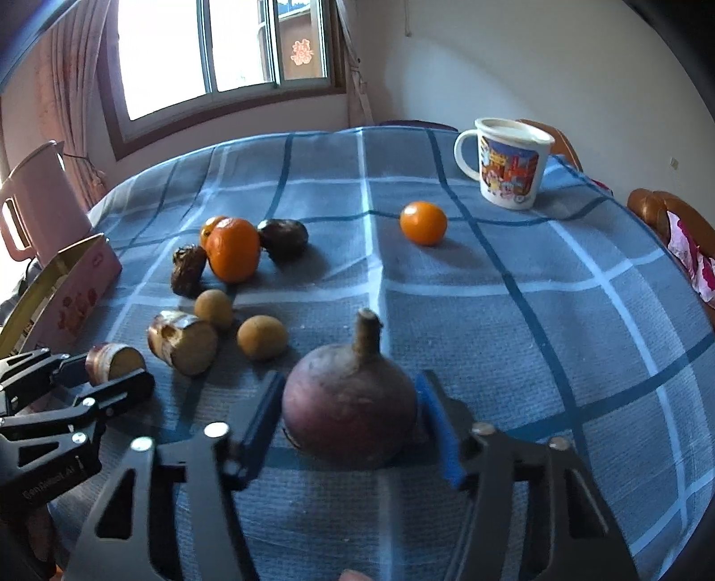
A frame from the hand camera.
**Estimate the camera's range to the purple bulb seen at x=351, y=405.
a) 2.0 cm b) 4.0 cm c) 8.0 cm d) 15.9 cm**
c) 8.0 cm

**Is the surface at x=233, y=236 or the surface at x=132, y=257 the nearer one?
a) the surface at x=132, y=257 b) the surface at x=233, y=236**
b) the surface at x=233, y=236

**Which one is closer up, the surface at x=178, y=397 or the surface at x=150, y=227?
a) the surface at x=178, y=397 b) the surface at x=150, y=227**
a) the surface at x=178, y=397

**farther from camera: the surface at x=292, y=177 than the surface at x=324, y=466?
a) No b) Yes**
b) Yes

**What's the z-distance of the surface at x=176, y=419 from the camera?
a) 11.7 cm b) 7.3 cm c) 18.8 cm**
a) 11.7 cm

